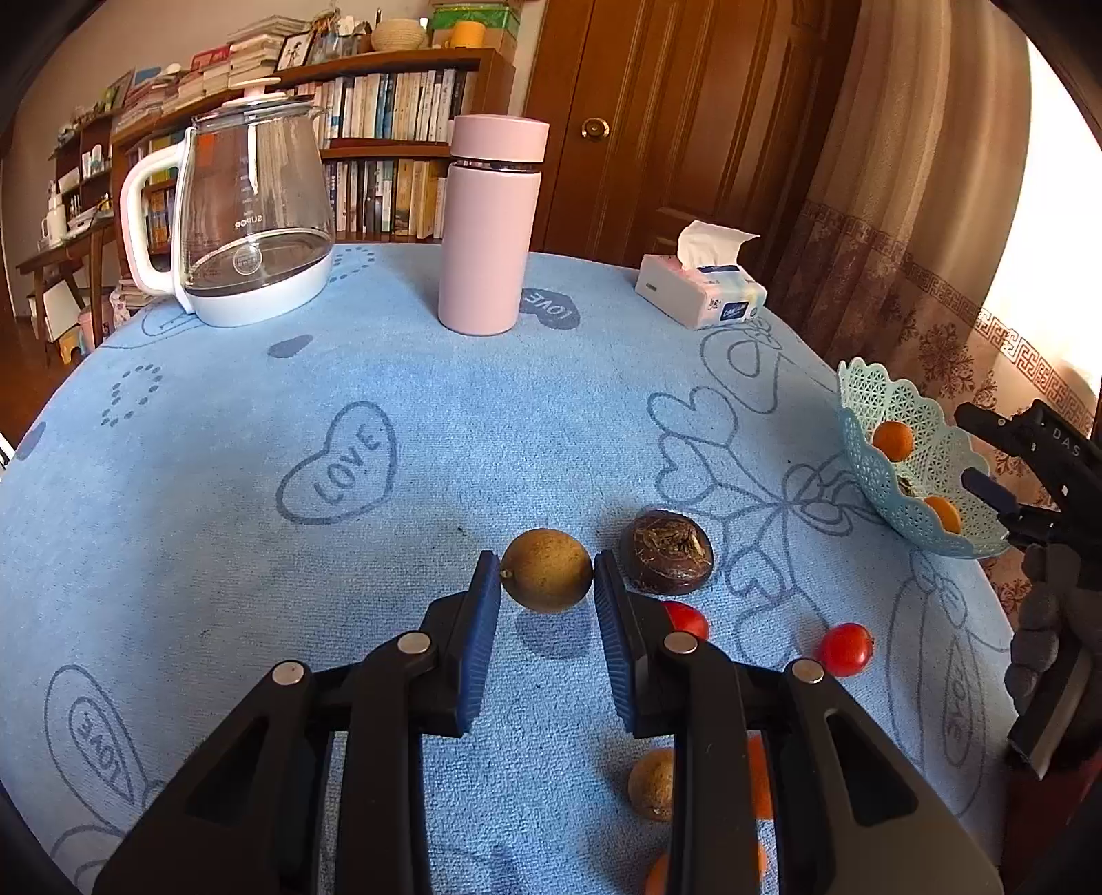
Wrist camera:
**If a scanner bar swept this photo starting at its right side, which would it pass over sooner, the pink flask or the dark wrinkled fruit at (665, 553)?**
the dark wrinkled fruit

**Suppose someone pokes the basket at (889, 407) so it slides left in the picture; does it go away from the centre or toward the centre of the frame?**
toward the centre

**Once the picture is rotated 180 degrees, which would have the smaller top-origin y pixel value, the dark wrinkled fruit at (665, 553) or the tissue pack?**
the dark wrinkled fruit

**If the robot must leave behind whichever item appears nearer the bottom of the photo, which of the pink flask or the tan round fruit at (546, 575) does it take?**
the pink flask

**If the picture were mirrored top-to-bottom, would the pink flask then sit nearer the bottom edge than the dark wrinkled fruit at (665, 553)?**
yes

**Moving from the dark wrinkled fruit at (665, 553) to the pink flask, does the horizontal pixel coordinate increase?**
no

